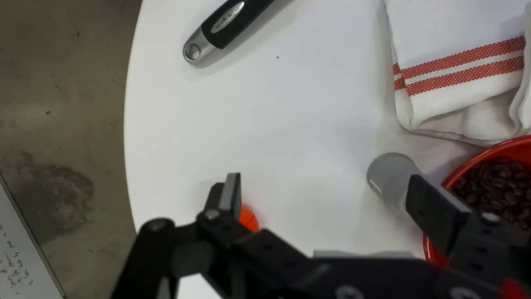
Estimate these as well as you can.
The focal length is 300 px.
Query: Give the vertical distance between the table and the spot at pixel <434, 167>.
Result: It's 0.0 centimetres up.
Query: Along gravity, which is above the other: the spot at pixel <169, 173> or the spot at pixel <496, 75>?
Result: It's the spot at pixel <496, 75>.
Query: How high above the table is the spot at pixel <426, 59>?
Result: Its height is 2.8 centimetres.
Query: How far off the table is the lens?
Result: It's 30.6 centimetres up.
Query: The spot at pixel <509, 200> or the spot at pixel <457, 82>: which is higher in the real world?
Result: It's the spot at pixel <457, 82>.
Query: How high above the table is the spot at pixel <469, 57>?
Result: Its height is 3.6 centimetres.
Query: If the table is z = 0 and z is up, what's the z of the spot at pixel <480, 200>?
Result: It's 1.7 centimetres up.
